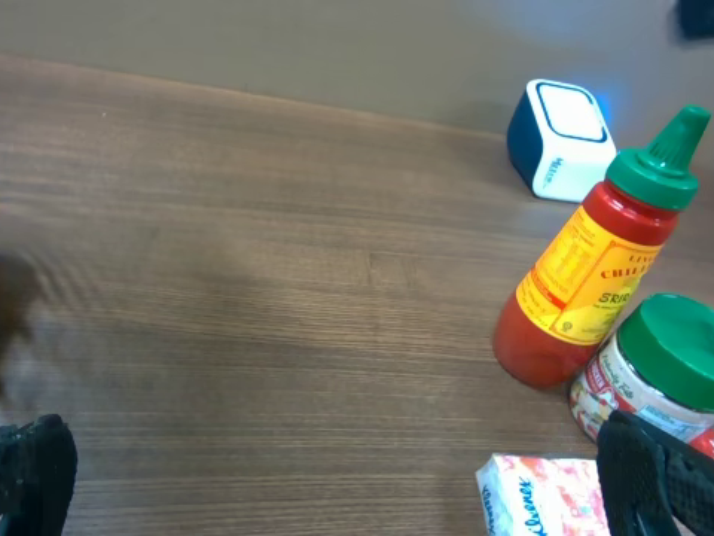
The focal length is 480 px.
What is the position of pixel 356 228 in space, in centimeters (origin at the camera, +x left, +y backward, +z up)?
(0.1, -41.5, 3.4)

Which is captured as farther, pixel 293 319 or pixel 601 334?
pixel 293 319

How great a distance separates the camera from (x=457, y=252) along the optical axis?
1.374ft

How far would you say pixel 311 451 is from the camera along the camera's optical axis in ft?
0.840

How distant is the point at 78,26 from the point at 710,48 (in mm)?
736

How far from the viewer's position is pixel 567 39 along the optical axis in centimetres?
56.8

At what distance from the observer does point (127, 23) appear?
51.9cm

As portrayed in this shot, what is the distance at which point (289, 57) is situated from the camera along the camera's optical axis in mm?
557

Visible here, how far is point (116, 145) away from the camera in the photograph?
437 mm

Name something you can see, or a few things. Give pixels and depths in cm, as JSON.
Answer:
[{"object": "green-lidded jar", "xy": [682, 362], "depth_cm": 24.3}, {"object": "red sauce bottle", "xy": [597, 268], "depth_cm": 26.1}, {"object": "tissue pack", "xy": [542, 499], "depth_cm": 23.0}]

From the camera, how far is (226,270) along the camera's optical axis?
1.133ft

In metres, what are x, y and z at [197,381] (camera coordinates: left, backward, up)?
(0.091, -0.273, -0.065)

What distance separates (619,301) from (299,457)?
0.196 metres

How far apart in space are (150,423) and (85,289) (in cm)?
11.1

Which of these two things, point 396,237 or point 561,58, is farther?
point 561,58

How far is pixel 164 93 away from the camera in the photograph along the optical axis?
531mm

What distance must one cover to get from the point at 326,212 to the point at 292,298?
11.3 centimetres
